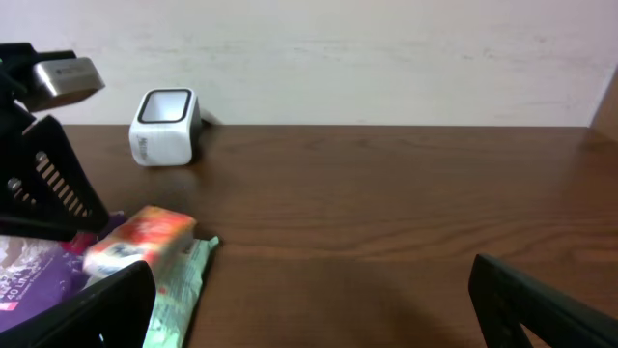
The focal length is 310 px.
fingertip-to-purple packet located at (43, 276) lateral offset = Left: 7.7 inches
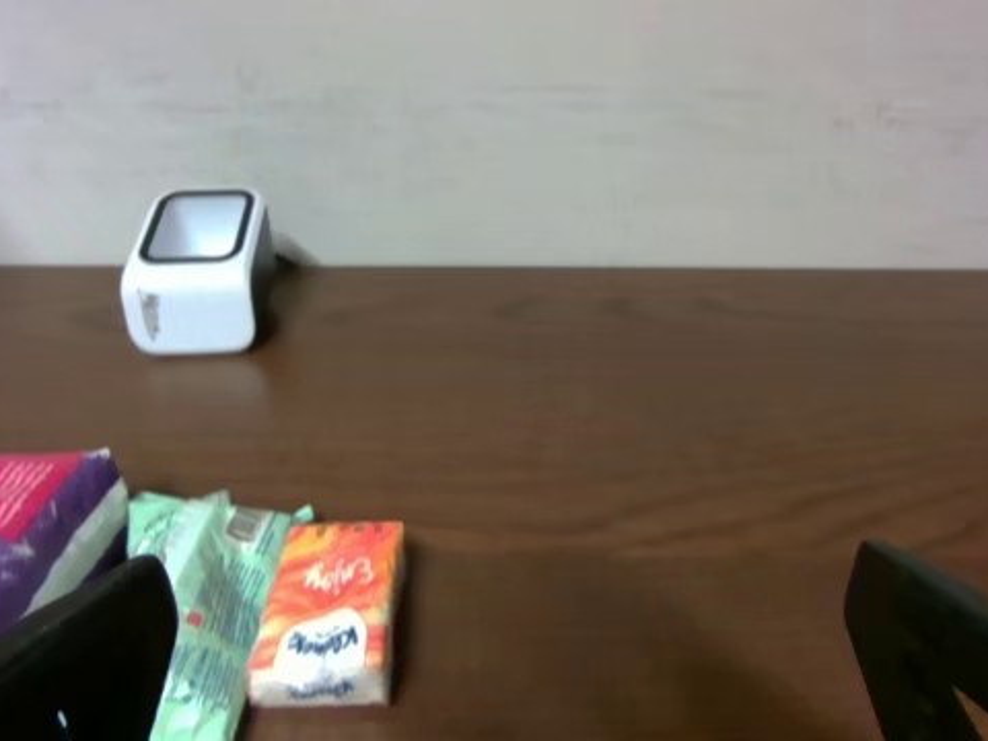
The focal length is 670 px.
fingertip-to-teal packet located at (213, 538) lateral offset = Left: 4.8 inches
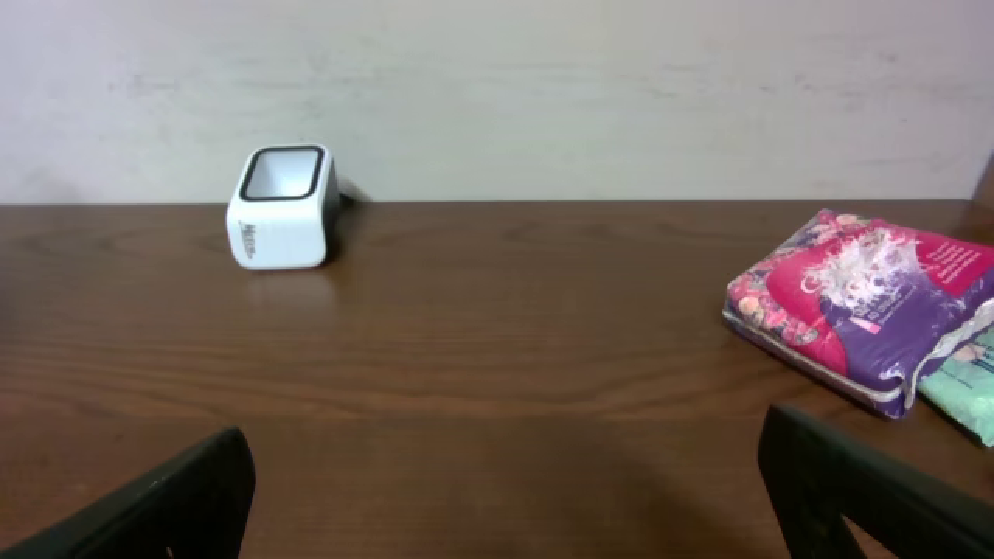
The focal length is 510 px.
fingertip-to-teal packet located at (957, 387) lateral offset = Right: 11.1 inches
